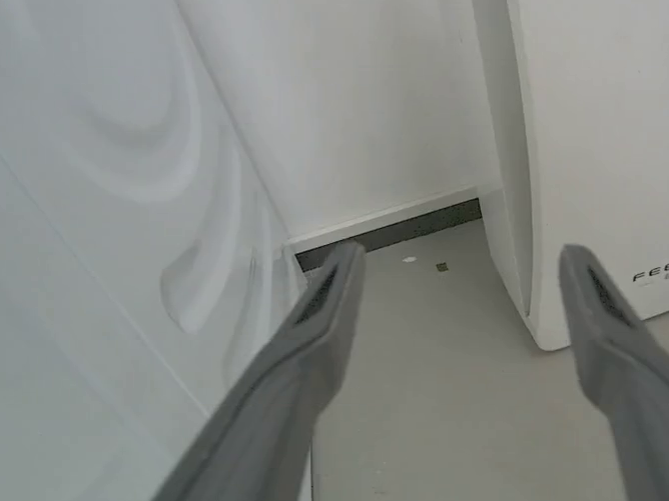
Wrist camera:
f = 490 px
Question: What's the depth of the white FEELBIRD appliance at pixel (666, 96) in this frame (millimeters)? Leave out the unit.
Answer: 362

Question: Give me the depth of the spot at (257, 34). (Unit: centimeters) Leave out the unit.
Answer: 69.4

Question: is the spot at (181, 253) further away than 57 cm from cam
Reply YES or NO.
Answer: NO

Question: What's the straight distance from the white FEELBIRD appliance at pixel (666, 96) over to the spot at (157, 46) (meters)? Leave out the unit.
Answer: 0.491

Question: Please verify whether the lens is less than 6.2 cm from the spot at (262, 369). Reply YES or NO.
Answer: NO

